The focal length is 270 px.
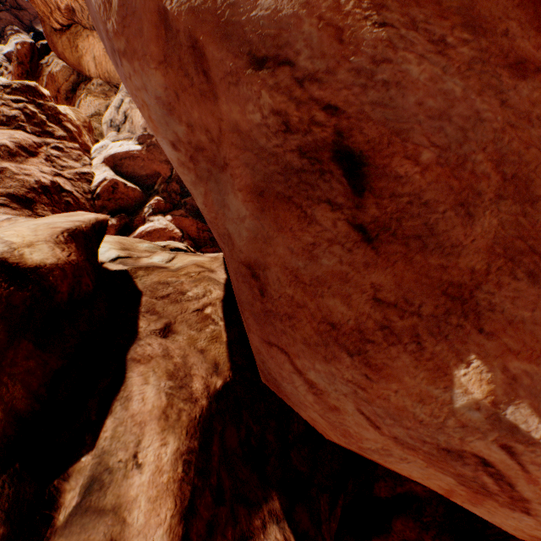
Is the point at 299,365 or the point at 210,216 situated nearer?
the point at 299,365

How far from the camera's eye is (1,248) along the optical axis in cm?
434

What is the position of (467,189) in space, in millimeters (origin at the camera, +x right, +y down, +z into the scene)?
(1830, -748, 2508)

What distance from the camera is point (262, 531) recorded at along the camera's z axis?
539 centimetres

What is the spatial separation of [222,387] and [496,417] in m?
4.78

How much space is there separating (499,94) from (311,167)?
1742mm

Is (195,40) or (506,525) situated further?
(506,525)

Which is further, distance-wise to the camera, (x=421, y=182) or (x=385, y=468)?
(x=385, y=468)

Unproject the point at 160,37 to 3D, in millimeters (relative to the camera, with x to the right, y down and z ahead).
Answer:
(-1236, -2610, 3031)

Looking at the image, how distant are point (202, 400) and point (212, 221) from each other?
11.1 feet

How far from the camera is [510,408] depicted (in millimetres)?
2553

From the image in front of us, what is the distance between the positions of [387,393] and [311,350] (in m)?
1.03

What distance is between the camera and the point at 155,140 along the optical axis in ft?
72.5

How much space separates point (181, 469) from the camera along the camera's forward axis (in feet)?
14.3

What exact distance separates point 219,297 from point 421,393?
5.51m

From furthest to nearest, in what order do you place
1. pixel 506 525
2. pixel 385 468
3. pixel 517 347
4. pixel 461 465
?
pixel 385 468
pixel 506 525
pixel 461 465
pixel 517 347

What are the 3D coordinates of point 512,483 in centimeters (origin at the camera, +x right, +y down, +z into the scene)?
(253, 222, 283)

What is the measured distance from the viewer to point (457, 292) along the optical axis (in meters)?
2.67

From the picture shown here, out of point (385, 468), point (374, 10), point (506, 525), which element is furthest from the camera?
point (385, 468)

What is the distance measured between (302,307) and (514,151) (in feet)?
8.73

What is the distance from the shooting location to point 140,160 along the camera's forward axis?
2141 cm

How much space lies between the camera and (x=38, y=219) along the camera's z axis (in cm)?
588

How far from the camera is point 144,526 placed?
3.74 m
